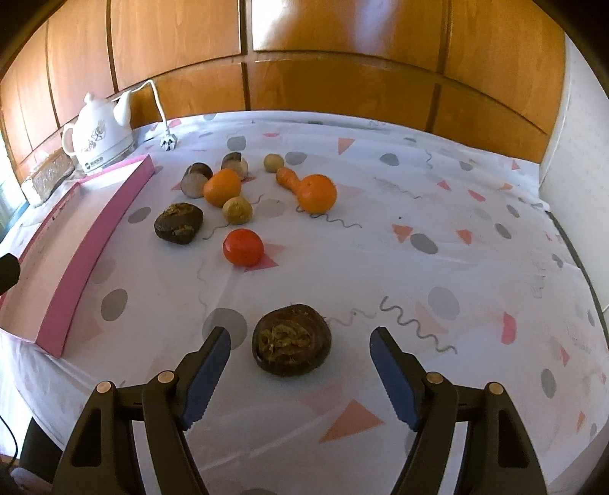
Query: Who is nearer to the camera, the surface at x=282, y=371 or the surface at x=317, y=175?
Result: The surface at x=282, y=371 sits closer.
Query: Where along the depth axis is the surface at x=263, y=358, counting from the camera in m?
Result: It's 0.115 m away.
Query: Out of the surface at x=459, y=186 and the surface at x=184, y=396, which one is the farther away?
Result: The surface at x=459, y=186 is the farther one.
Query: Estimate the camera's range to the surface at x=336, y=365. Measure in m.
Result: It's about 0.129 m away.
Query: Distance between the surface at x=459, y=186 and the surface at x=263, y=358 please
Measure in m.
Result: Straight line: 0.354 m.
